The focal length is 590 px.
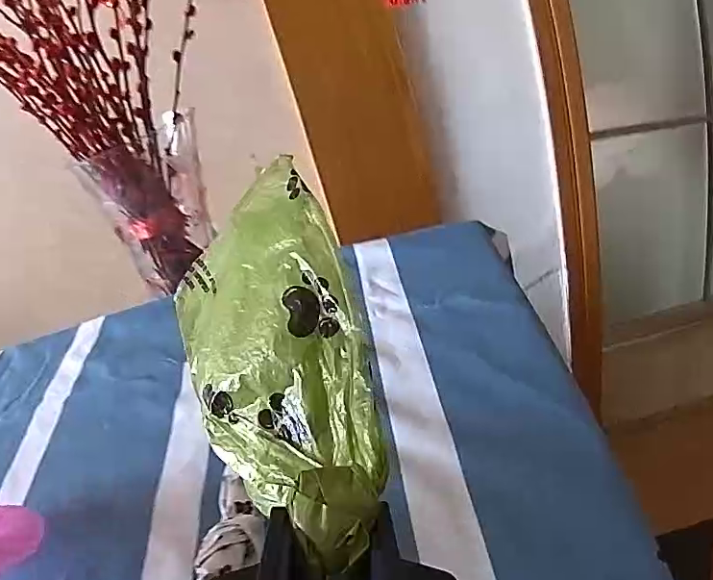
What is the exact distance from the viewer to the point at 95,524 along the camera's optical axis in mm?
286

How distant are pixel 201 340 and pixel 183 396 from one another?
24.6 centimetres

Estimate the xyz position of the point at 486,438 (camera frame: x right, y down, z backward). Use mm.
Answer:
(64, 71, -280)

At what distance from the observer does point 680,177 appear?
1.25m

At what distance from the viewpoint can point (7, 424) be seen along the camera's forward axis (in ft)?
1.32

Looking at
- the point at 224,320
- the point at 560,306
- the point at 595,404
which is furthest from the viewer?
the point at 595,404

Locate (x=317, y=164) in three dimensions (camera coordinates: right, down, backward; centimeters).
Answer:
(-5.5, -18.3, -85.5)

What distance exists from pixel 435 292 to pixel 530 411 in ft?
0.46

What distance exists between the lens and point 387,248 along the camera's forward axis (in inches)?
19.21

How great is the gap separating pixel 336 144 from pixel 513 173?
281mm

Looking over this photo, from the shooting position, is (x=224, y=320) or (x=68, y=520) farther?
(x=68, y=520)

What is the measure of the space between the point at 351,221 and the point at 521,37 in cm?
38.6

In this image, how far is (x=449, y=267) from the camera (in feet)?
1.43

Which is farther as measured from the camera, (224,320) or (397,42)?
(397,42)

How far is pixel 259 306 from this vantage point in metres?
0.14

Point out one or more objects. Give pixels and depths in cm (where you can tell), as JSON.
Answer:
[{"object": "lime green paw-print bag", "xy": [284, 347], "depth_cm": 13.1}, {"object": "glass door", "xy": [698, 39]}]

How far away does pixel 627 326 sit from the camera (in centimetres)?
143.1

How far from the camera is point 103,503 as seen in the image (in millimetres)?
299
